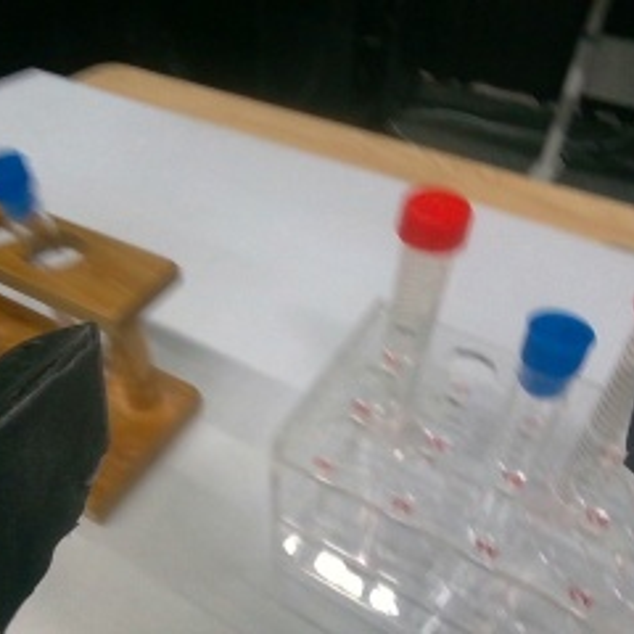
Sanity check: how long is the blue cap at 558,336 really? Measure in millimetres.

22mm.

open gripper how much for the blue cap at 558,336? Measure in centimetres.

1.4cm.

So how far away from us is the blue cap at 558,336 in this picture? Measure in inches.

5.6in.

